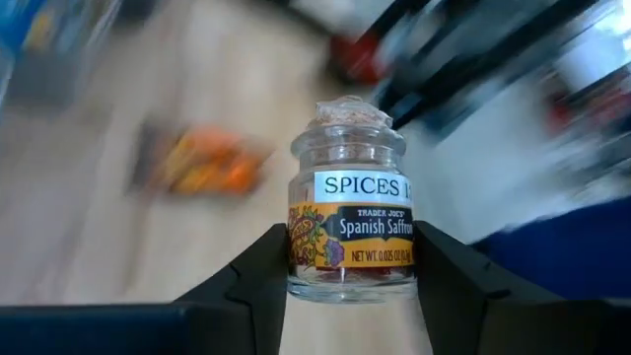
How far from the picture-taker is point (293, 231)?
93 mm

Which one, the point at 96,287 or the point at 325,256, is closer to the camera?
the point at 325,256

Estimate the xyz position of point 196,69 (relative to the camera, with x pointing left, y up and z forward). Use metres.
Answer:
(0.133, 0.122, 0.348)

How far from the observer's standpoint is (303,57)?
1.576 ft

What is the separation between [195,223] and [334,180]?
218 millimetres

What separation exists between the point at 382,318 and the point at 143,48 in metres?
0.375

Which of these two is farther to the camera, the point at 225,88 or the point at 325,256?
the point at 225,88

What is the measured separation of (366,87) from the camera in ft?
1.797

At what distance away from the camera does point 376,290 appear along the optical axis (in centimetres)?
8.3

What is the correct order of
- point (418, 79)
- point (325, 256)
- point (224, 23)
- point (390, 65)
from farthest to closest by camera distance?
point (418, 79), point (390, 65), point (224, 23), point (325, 256)

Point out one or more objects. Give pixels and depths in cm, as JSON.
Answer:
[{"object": "saffron jar", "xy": [351, 201], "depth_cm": 8.5}]

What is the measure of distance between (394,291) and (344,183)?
0.105ft

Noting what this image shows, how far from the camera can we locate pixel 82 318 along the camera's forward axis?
0.035 meters

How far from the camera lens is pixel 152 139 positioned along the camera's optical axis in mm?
282

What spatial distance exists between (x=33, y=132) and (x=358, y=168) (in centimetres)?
26.2

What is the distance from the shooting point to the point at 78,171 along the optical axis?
0.237 metres

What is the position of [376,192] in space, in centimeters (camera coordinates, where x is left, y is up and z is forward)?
(-1.6, -0.3, 8.7)

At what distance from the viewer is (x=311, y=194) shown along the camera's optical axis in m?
0.089
